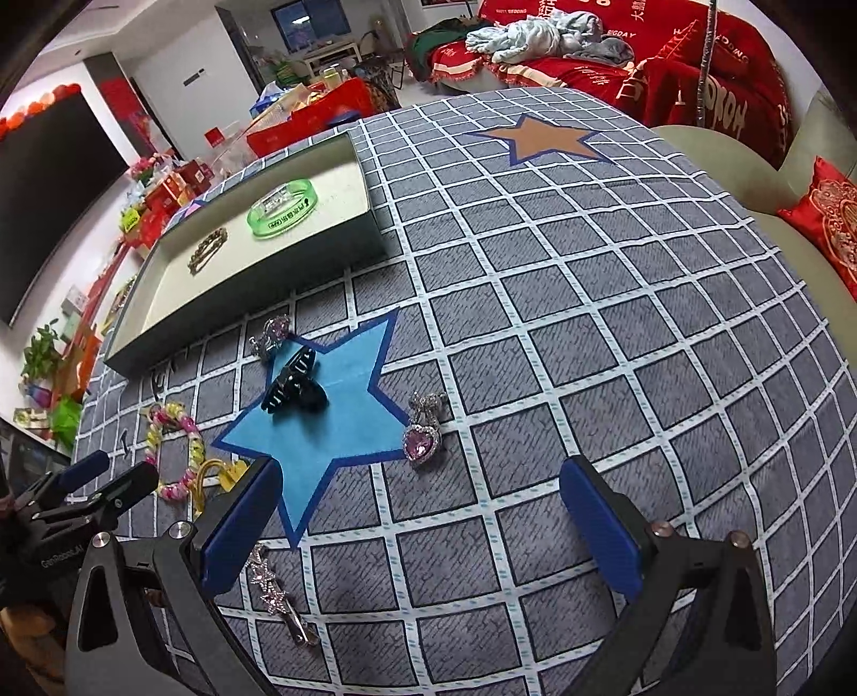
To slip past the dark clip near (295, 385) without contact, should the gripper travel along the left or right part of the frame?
right

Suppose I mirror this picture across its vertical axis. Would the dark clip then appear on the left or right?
right

